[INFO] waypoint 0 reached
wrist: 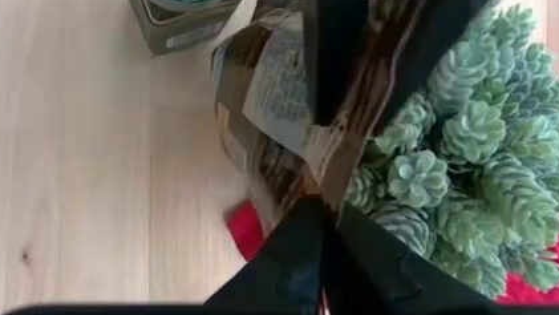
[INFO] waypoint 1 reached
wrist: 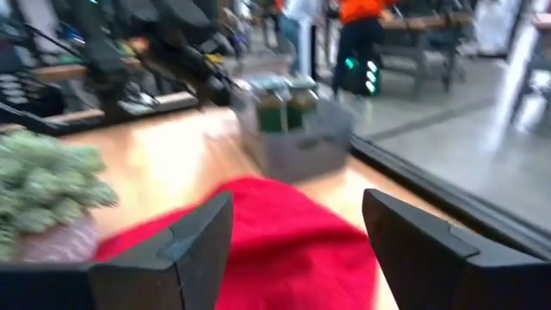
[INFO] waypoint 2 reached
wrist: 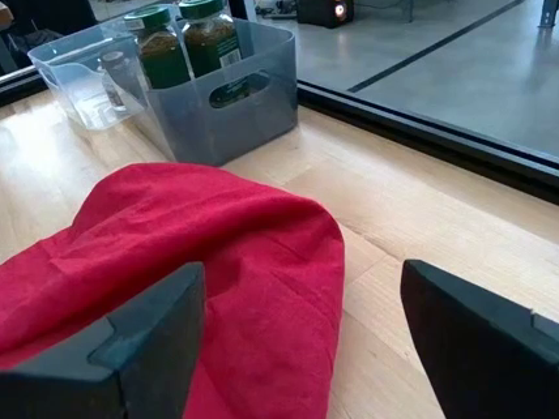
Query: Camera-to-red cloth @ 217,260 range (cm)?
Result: 21.6 cm
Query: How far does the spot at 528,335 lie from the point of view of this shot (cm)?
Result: 6.8 cm
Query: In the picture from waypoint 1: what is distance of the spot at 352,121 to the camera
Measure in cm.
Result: 38.3 cm
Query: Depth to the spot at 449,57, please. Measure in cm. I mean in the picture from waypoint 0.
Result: 14.3 cm
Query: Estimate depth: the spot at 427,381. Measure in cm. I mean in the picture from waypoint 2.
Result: 19.4 cm
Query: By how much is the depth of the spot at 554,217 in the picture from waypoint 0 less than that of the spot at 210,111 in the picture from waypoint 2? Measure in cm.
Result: 20.8 cm
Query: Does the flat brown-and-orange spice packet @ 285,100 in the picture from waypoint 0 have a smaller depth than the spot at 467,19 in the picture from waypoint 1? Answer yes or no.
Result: yes
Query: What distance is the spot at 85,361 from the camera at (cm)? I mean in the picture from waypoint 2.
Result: 5.7 cm
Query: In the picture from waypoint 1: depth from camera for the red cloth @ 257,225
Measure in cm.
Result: 25.5 cm
